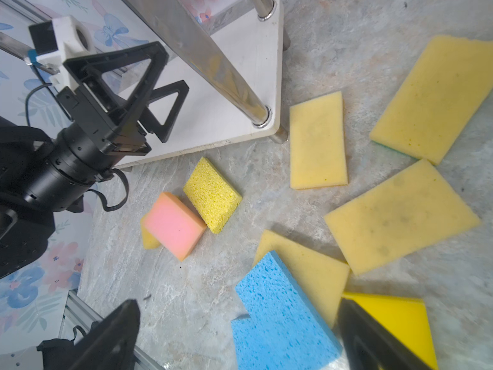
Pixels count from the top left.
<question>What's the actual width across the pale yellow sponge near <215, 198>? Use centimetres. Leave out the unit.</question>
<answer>7.7</answer>
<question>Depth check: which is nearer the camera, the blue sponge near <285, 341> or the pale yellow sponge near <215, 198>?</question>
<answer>blue sponge</answer>
